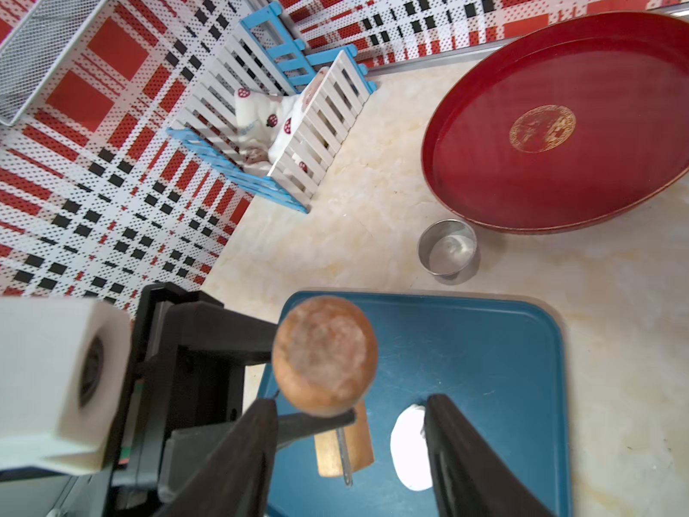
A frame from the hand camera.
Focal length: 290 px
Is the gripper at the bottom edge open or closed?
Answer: The gripper is open.
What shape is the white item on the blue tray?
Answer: It is roughly oval.
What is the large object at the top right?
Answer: a red tray
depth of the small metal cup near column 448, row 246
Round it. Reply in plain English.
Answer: The small metal cup near column 448, row 246 appears at a camera distance of 38 cm.
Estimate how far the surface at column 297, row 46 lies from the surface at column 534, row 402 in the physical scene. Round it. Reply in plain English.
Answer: The distance separating the surface at column 534, row 402 and the surface at column 297, row 46 is roughly 71 cm.
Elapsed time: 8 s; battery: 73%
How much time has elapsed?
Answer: 8 s
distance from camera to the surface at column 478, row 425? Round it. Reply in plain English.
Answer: The depth of the surface at column 478, row 425 is 29 cm.
